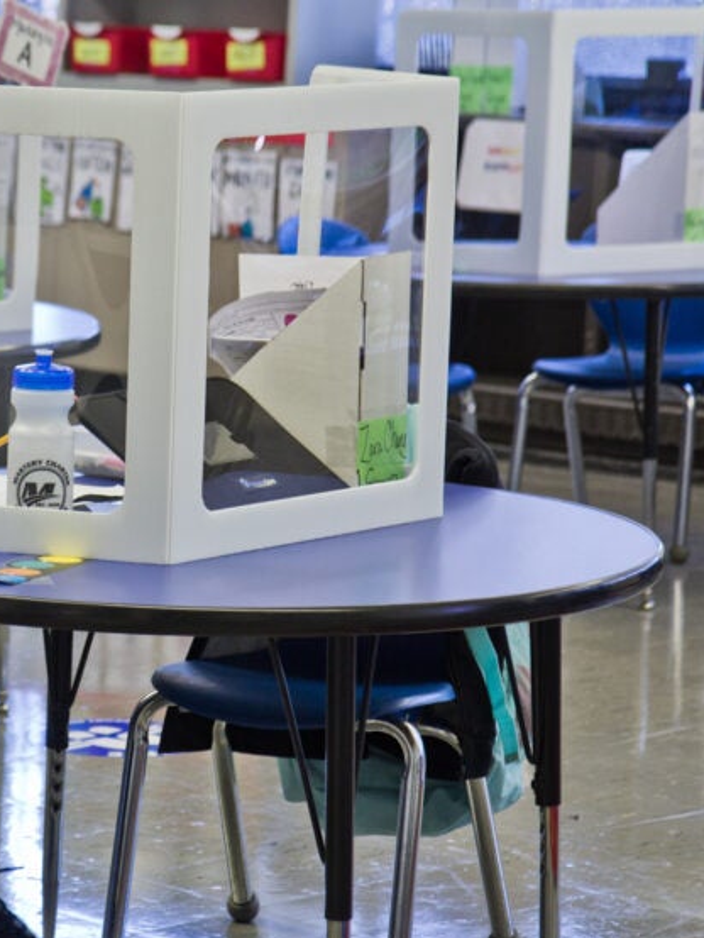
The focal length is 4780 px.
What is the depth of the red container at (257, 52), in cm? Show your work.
Opposite edges: (223, 55), (285, 55)
Real size ≈ 20.0 cm
Size in the image = 285 − 223 = 62 px
Depth = focal length × real size / size in the image = 4780 × 20.0 / 62 = 1541.9 cm
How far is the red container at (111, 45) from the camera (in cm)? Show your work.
Opposite edges: (67, 48), (147, 50)
Real size ≈ 26.1 cm
Size in the image = √((147 − 67)² + (50 − 48)²) = 80 px
Depth = focal length × real size / size in the image = 4780 × 26.1 / 80 = 1559.5 cm
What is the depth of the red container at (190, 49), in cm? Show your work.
Opposite edges: (146, 52), (224, 52)
Real size ≈ 25.1 cm
Size in the image = 224 − 146 = 78 px
Depth = focal length × real size / size in the image = 4780 × 25.1 / 78 = 1538.2 cm
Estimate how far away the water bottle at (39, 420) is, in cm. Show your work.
Opposite edges: (40, 350), (38, 508)
Real size ≈ 17.5 cm
Size in the image = √((40 − 38)² + (508 − 350)²) = 158 px
Depth = focal length × real size / size in the image = 4780 × 17.5 / 158 = 529.4 cm
